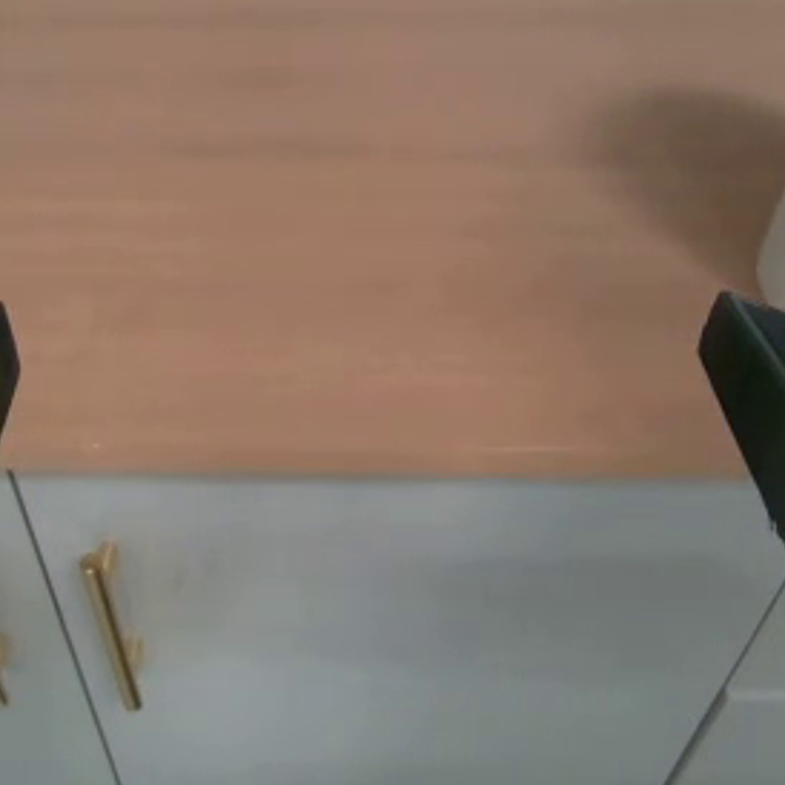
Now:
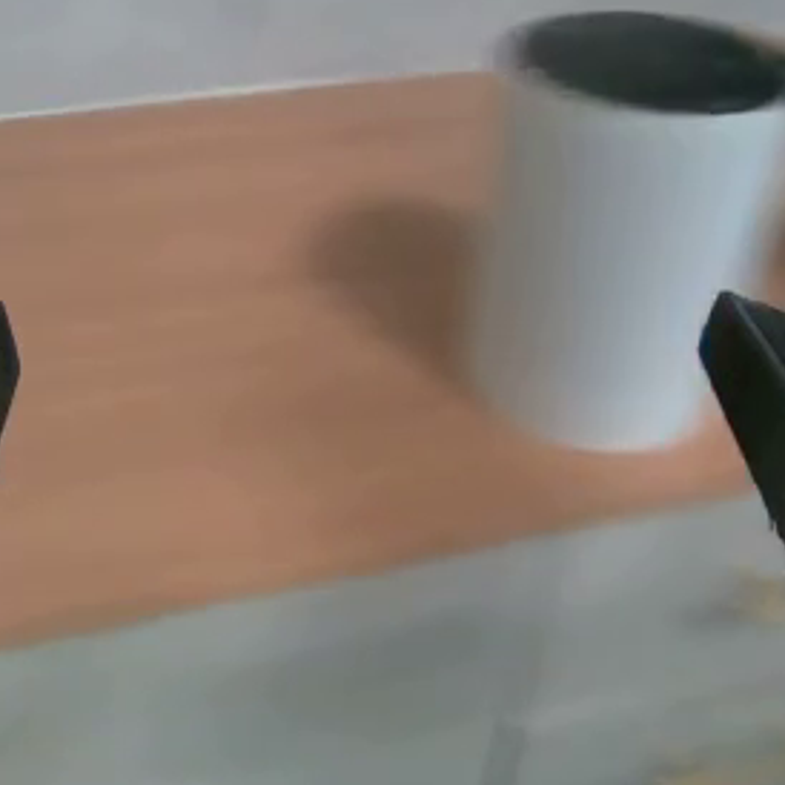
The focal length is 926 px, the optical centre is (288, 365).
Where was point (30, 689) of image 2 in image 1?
[212, 525]
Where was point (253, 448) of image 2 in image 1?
[490, 325]
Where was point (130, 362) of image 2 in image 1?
[369, 217]
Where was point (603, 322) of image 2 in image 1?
out of view
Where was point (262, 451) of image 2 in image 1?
[499, 329]
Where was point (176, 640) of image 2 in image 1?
[372, 507]
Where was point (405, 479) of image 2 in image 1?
[661, 389]
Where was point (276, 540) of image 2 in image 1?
[501, 424]
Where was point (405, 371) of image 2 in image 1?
[678, 273]
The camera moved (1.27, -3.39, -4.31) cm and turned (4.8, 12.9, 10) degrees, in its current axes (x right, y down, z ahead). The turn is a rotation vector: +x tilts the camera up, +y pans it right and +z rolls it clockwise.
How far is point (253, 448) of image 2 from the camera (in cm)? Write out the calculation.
Same point in image 1: (490, 325)
Lens distortion: small
Corrected for the turn = (490, 325) rotated by (-4.8, -12.9, -10) degrees = (276, 387)
Shift in y = 387 - 448 = -61 px
Pixels from centre = 387 - 365 = 22 px
Depth = (focal length × move down - pixels from centre × move ahead) / shift = (926 × (-3.39) - 22 × (-4.31)) / (-61) = (-3139.14 - (-94.82)) / (-61) = -3044.32 / (-61) = 49.9 cm
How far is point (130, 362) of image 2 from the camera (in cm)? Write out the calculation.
Same point in image 1: (369, 217)
Lens distortion: small
Corrected for the turn = (369, 217) rotated by (-4.8, -12.9, -10) degrees = (140, 301)
Shift in y = 301 - 362 = -61 px
Pixels from centre = 301 - 365 = -64 px
Depth = (focal length × move down - pixels from centre × move ahead) / shift = (926 × (-3.39) - (-64) × (-4.31)) / (-61) = (-3139.14 - 275.84) / (-61) = -3414.98 / (-61) = 56.0 cm
